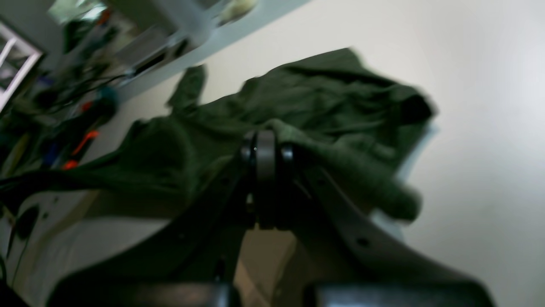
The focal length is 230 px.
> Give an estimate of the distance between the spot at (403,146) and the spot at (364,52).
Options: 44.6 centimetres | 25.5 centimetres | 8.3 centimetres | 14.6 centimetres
14.6 centimetres
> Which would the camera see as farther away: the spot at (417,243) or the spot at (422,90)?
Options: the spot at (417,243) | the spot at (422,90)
the spot at (422,90)
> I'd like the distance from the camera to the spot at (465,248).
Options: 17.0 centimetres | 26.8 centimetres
17.0 centimetres
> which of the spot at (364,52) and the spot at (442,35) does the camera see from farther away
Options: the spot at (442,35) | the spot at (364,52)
the spot at (364,52)
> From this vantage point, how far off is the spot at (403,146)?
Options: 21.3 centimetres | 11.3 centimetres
21.3 centimetres
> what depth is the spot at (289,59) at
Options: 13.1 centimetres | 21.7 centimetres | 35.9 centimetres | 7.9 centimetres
35.9 centimetres
